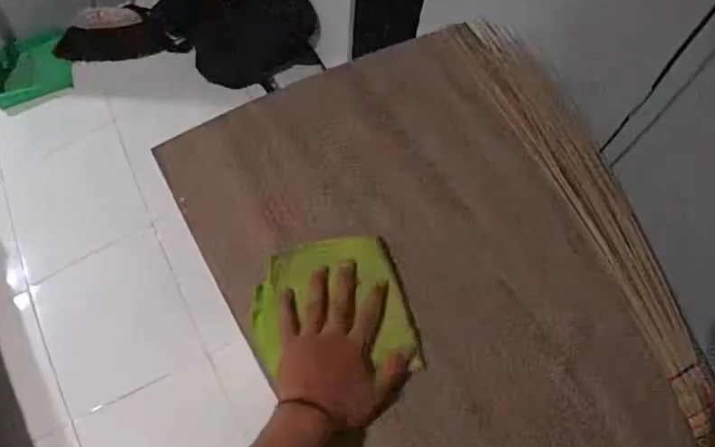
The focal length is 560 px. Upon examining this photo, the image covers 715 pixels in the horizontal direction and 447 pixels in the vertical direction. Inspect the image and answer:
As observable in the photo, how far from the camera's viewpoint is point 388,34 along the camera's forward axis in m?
1.24

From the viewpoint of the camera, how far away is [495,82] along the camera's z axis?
74.6cm

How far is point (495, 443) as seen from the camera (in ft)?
1.75

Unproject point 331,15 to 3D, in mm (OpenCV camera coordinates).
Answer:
(-60, -539, 1362)

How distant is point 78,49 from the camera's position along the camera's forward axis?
5.639 ft

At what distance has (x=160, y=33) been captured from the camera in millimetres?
1760

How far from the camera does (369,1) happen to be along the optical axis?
119.7cm

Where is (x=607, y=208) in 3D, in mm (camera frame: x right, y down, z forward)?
(320, -31, 667)

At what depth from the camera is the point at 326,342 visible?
1.813 ft

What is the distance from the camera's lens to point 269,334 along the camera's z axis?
22.08 inches

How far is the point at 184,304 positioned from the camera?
1.39 metres
